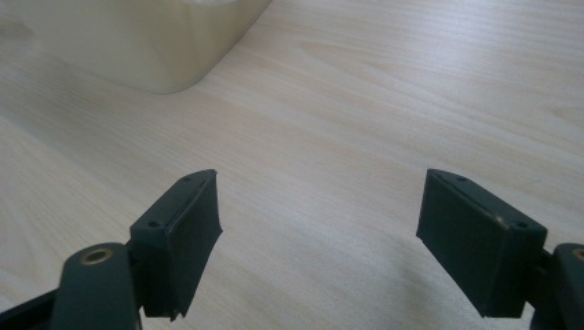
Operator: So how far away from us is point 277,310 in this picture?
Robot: Roughly 4.6in.
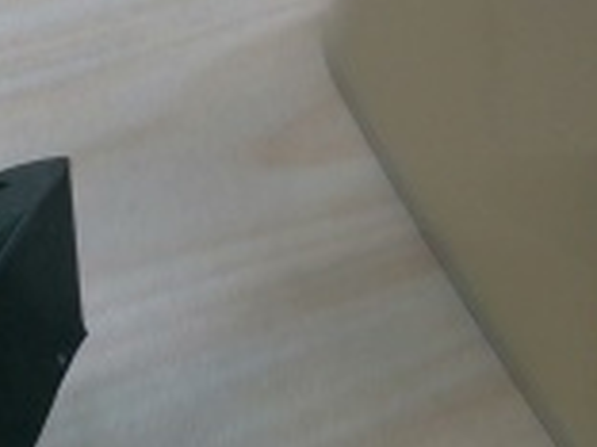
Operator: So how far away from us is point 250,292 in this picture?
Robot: Roughly 5.8in.
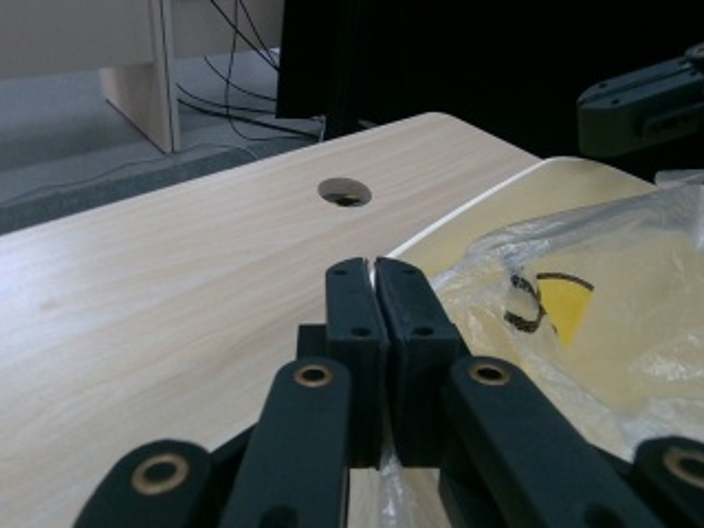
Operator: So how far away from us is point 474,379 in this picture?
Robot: Roughly 2.8in.
